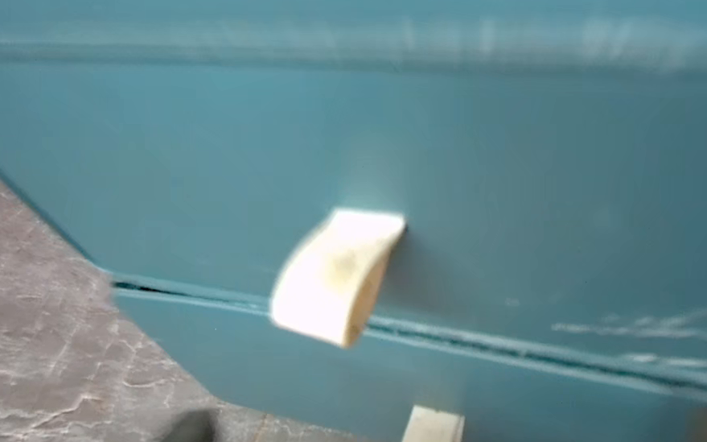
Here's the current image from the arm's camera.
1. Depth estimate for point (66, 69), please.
10 cm
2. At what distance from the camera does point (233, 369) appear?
18 cm
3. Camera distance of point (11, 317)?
29 cm
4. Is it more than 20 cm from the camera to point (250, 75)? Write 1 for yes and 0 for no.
0
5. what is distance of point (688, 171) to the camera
6 cm
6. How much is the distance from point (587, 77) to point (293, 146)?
5 cm
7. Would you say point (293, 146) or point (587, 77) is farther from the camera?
Point (293, 146)
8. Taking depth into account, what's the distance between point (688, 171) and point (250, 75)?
6 cm
